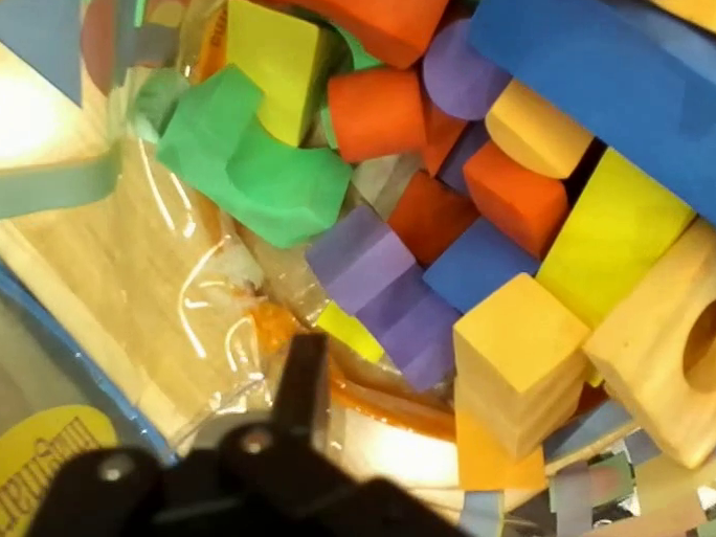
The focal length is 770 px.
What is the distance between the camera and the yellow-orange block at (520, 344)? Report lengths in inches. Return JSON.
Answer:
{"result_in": 10.7}
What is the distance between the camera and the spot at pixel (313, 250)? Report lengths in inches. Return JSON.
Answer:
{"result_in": 13.2}
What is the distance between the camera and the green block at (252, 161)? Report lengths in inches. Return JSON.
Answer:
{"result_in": 13.6}
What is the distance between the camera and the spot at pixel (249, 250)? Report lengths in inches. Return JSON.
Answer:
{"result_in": 14.9}
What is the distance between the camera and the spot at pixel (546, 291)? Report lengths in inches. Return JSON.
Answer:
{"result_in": 11.6}
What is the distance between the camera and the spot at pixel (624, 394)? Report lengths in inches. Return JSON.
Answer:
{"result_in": 10.3}
